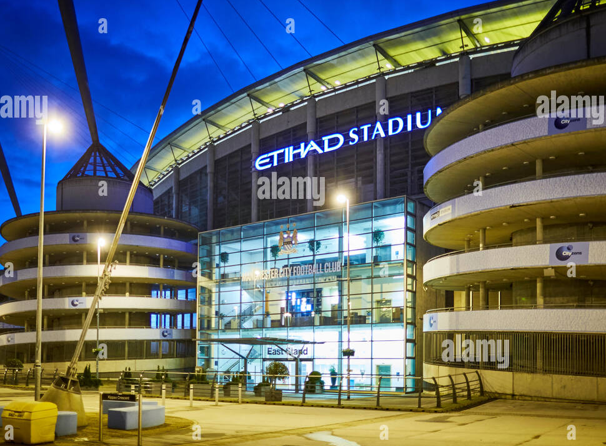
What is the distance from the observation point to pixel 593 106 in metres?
31.6

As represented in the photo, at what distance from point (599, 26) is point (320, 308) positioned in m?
27.0

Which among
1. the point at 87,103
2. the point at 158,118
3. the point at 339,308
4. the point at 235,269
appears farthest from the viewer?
the point at 87,103

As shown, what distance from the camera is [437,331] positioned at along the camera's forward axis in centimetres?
3900

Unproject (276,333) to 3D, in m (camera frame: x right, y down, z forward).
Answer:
(-2.17, 8.97, 50.94)

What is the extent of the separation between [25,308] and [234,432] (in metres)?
53.0

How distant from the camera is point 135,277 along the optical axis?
6363 centimetres

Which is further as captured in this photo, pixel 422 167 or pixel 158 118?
pixel 422 167

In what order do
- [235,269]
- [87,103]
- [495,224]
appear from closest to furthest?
1. [495,224]
2. [235,269]
3. [87,103]

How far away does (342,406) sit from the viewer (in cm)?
2832

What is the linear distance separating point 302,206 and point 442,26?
21757 millimetres

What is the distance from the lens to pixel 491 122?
3962 centimetres

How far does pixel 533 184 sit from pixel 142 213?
4426 cm

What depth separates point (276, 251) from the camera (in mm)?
52736

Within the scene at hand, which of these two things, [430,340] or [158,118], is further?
[430,340]

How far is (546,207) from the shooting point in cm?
3429

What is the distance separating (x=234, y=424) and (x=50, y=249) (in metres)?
49.5

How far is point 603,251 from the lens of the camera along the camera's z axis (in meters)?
31.2

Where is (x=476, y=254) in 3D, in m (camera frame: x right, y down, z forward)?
(10.08, 1.84, 36.59)

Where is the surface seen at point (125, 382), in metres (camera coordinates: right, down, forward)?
(-11.07, 9.91, 38.90)

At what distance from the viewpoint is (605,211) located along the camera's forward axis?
112 feet

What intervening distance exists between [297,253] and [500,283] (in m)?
16.6

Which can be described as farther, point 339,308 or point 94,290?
point 94,290
